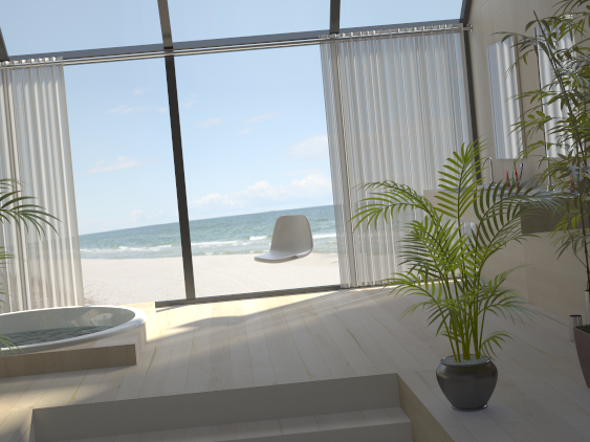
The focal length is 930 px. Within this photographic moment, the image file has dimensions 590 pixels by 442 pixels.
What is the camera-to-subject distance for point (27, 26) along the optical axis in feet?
55.2

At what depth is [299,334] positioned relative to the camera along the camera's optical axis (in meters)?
5.98

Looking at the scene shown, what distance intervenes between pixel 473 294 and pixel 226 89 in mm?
14404

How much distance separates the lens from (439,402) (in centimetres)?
417

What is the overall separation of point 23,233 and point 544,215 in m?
4.22

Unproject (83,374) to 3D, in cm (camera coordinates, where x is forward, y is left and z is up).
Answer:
(533, 121, -88)

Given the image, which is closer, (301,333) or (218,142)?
(301,333)

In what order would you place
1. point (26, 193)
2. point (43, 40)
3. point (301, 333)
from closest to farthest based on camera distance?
point (301, 333) < point (26, 193) < point (43, 40)

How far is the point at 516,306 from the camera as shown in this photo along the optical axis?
3926 mm

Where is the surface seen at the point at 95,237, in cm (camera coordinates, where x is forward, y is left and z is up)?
(1744, 376, -31)

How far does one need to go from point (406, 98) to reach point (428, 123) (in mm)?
268

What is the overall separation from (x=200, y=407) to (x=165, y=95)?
1350 centimetres

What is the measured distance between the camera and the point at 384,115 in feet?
25.0

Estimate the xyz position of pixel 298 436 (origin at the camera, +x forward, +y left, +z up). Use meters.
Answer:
(4.47, -0.01, -1.02)

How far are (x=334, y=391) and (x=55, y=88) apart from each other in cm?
385

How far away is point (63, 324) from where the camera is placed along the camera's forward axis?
22.7 feet

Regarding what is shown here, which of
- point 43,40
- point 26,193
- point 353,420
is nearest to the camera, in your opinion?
point 353,420

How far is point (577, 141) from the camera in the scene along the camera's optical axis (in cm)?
406

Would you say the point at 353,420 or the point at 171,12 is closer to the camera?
the point at 353,420

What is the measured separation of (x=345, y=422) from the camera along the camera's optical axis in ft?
15.0

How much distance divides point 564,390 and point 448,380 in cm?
61

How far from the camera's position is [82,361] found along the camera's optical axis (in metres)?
5.44

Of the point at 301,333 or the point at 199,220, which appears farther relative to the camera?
the point at 199,220
